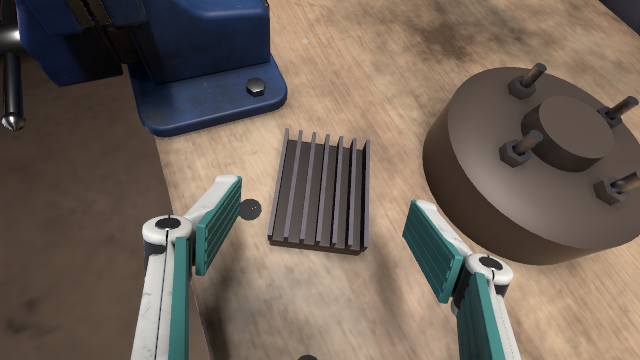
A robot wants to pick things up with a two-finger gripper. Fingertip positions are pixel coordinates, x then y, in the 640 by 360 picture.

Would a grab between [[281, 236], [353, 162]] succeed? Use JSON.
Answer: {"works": false, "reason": "too_narrow"}

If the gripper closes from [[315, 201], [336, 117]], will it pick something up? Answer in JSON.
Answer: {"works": false, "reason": "finger_hits_object"}

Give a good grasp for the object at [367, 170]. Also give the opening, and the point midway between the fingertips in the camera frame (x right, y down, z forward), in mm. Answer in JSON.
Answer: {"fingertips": [[264, 187], [374, 202]], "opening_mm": 90, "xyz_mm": [0, 12, 259]}

